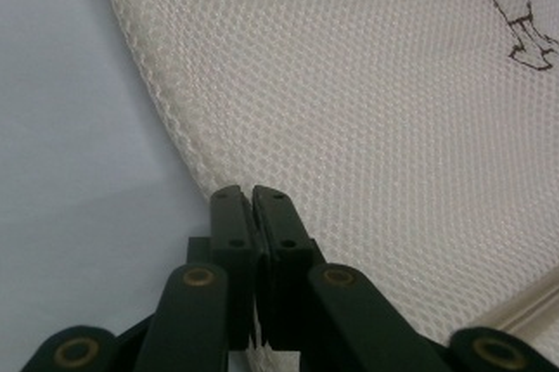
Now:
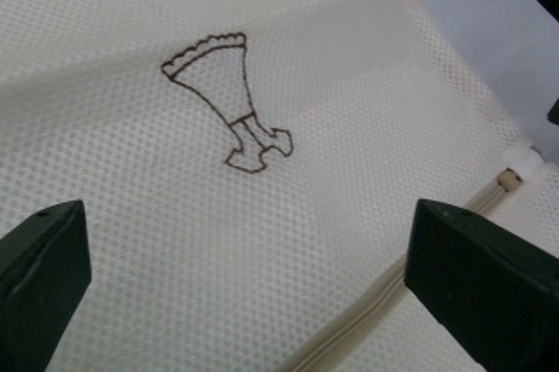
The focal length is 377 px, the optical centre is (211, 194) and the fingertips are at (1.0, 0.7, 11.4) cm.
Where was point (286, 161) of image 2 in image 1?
out of view
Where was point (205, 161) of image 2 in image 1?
[491, 53]
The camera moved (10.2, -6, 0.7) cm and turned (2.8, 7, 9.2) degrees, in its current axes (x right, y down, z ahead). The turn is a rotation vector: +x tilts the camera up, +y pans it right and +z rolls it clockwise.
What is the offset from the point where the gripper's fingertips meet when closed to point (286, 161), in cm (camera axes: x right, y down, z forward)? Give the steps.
In image 1: out of view, so can't triangulate
Estimated depth ≈ 20.4 cm
Right of the camera = (x − centre x) × depth / focal length = (286 − 211) × 20.4 / 377 = 4.1 cm
Down from the camera = (y − centre y) × depth / focal length = (161 − 194) × 20.4 / 377 = -1.8 cm
Offset = (right, down, depth) − fingertips = (4.1, -1.8, 20.4) − (1.0, 0.7, 11.4) = (3.1, -2.5, 9.0) cm
Between the fingers? no
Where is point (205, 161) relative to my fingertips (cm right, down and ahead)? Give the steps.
In image 1: (491, 53)
Lens distortion: small
With the camera's turn undone = (491, 53) rotated by (-2.8, -7, -9.2) degrees = (400, 48)
Shift in x = 400 − 205 = 195 px
Pixels from centre = 400 − 211 = 189 px
Depth = (focal length × move right − pixels from centre × move ahead) / shift = (377 × 10.2 − 189 × 0.7) / 195 = (3845.4 − 132.3) / 195 = 3713.1 / 195 = 19.0 cm
Right of the camera = (x − centre x) × depth / focal length = (205 − 211) × 19.0 / 377 = -0.3 cm
Down from the camera = (y − centre y) × depth / focal length = (161 − 194) × 19.0 / 377 = -1.7 cm
Offset = (right, down, depth) − fingertips = (-0.3, -1.7, 19.0) − (1.0, 0.7, 11.4) = (-1.3, -2.4, 7.6) cm
Between the fingers? no
